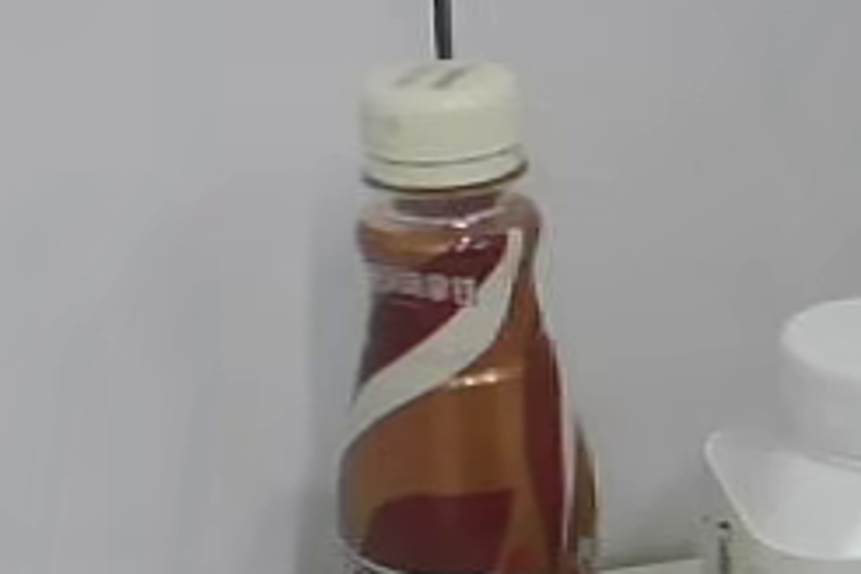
Which is the more compact object in reality, the yellow cap at pixel <439, 124> or the Nescafe bottle? Return JSON. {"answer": "yellow cap"}
relative to the yellow cap at pixel <439, 124>, is the Nescafe bottle down or up in the photo
Return JSON. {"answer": "down"}
